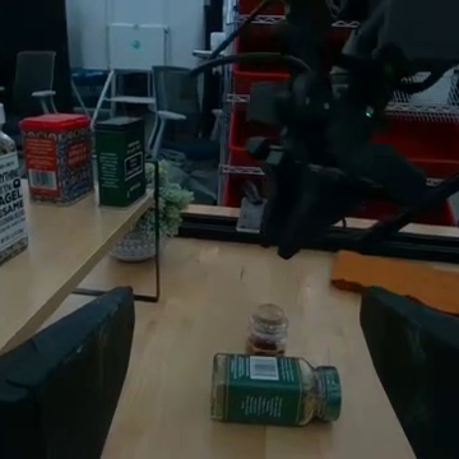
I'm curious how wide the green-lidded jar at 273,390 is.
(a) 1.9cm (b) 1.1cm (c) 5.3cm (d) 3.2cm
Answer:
(c)
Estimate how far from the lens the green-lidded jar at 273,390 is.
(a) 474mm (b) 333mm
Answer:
(b)
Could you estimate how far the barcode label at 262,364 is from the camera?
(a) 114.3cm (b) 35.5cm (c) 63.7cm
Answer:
(b)
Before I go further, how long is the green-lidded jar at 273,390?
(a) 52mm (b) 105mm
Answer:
(b)
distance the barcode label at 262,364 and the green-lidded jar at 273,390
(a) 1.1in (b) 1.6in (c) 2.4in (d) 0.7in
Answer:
(a)
